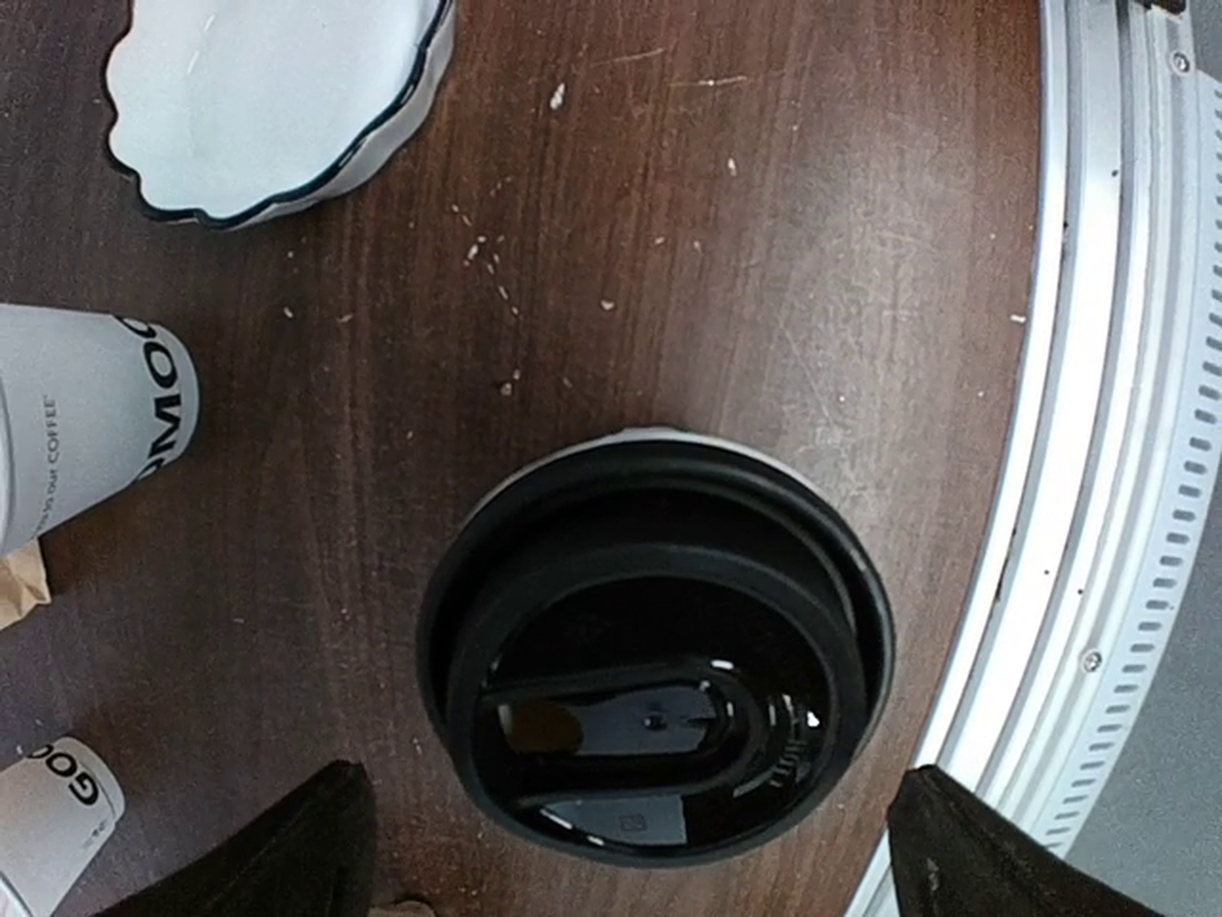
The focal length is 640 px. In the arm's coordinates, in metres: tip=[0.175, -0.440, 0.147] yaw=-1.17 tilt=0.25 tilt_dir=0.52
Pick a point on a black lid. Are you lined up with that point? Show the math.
Black lid: at (655, 631)
Where the gripper would land: (637, 778)
Offset right in the picture ≈ 0.003 m
Offset up in the picture ≈ 0.029 m
Picture right, in the arm's axes = (cos(yaw), sin(yaw)) = (cos(-1.17), sin(-1.17)) = (0.390, -0.921)
Picture up, in the arm's axes = (-sin(yaw), cos(yaw)) = (0.921, 0.390)
Move = offset right × picture right + offset up × picture up = 0.003 × (0.390, -0.921) + 0.029 × (0.921, 0.390) = (0.028, 0.009) m
New position = tip + move = (0.175, -0.440) + (0.028, 0.009) = (0.203, -0.431) m
Length of the move = √(0.028² + 0.009²) = 0.029 m
Lined up (within 0.02 m)? 0.029 ≥ 0.02, so no
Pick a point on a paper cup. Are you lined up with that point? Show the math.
Paper cup: at (100, 390)
Where the gripper would land: (637, 778)
Offset right in the picture ≈ -0.173 m
Offset up in the picture ≈ 0.069 m
Picture right, in the arm's axes = (cos(yaw), sin(yaw)) = (cos(-1.17), sin(-1.17)) = (0.390, -0.921)
Picture up, in the arm's axes = (-sin(yaw), cos(yaw)) = (0.921, 0.390)
Move = offset right × picture right + offset up × picture up = -0.173 × (0.390, -0.921) + 0.069 × (0.921, 0.390) = (-0.004, 0.186) m
New position = tip + move = (0.175, -0.440) + (-0.004, 0.186) = (0.171, -0.254) m
Length of the move = √((-0.004)² + 0.186²) = 0.186 m
Lined up (within 0.02 m)? 0.186 ≥ 0.02, so no
